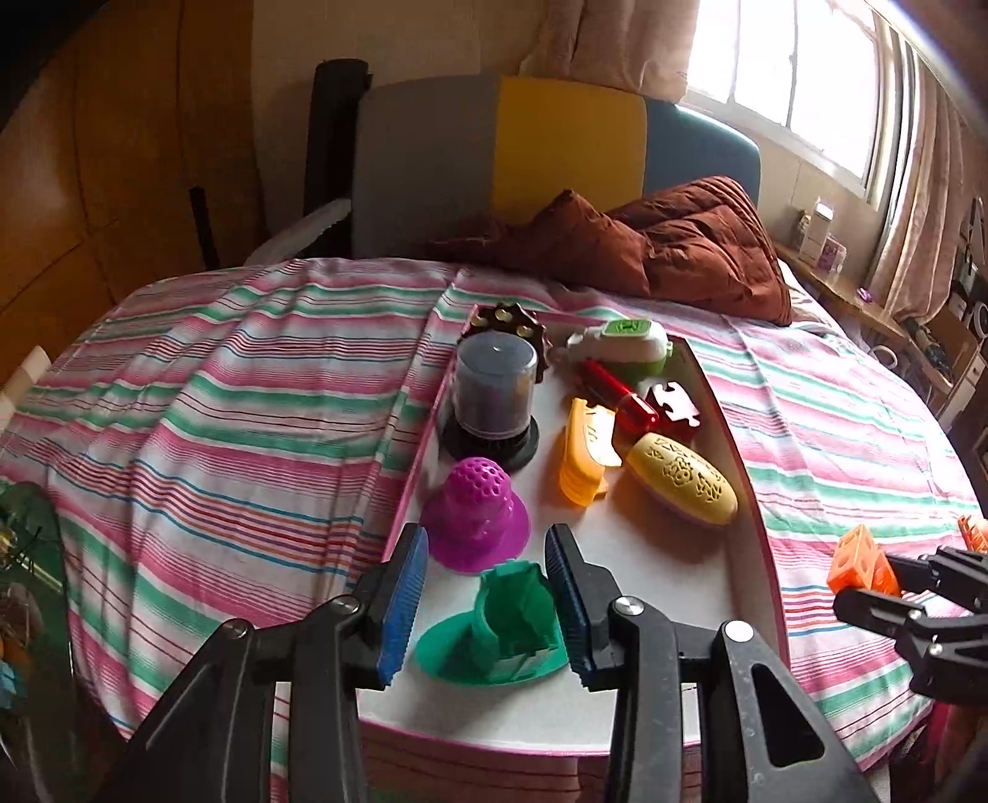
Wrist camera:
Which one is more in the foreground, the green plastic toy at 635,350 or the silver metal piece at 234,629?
the silver metal piece
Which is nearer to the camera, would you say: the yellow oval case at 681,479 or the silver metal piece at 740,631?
the silver metal piece
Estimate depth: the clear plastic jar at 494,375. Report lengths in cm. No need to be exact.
19 cm
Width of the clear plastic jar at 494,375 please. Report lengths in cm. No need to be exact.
4 cm
